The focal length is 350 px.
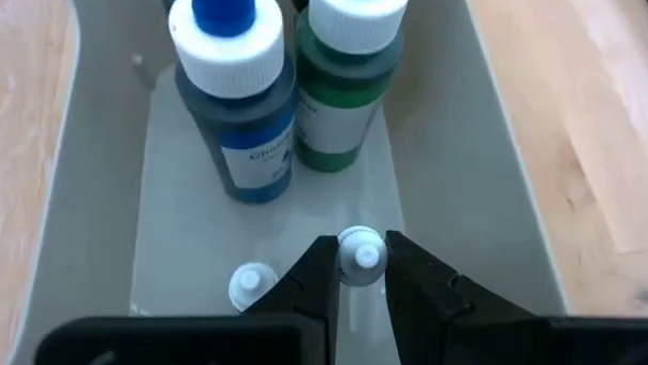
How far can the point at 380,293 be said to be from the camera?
0.15 metres

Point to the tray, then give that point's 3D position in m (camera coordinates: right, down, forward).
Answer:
(470, 151), at (0.050, -0.010, 0.117)

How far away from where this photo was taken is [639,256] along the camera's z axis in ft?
0.59

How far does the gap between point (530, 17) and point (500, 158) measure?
19.4 cm

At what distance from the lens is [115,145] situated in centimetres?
14.2

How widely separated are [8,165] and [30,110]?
0.03 meters

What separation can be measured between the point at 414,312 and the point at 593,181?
0.595 ft

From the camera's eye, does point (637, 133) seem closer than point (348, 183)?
No

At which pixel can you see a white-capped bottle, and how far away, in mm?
(359,253), 95 mm

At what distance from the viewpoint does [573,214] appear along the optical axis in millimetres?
184

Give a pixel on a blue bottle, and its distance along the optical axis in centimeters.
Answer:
[236, 108], 9.4 centimeters

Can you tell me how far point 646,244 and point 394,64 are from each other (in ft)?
0.60

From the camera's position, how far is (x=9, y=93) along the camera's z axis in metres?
0.17

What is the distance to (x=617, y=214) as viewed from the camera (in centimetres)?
18.7

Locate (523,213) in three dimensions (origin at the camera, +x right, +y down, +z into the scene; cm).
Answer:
(5.5, 0.8, 9.4)

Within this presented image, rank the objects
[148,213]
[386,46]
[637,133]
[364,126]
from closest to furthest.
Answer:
[386,46], [364,126], [148,213], [637,133]

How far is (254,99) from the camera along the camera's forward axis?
9.3cm

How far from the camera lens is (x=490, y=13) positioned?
23.4 centimetres

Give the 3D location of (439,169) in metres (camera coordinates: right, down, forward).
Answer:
(0.046, -0.005, 0.138)

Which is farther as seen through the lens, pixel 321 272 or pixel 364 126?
pixel 364 126
